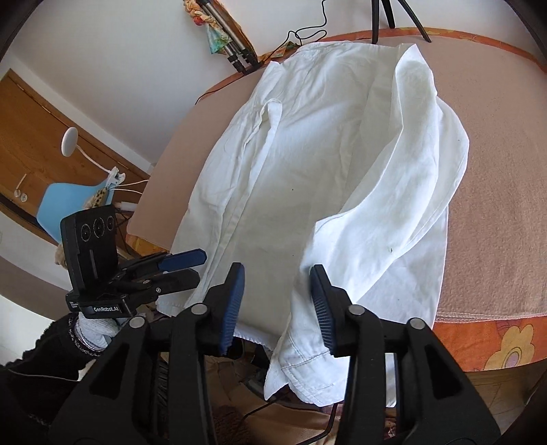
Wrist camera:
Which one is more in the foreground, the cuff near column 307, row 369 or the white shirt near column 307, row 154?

The cuff is in front.

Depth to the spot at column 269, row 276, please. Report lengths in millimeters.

210 millimeters.

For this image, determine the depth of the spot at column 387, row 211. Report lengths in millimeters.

Depth: 140 millimeters.

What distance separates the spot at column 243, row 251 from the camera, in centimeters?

Approximately 23.9 centimeters.

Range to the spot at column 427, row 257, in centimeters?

Approximately 13.8 centimeters.

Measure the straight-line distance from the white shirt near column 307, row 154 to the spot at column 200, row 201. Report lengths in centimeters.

I'd say 16.2 centimeters.

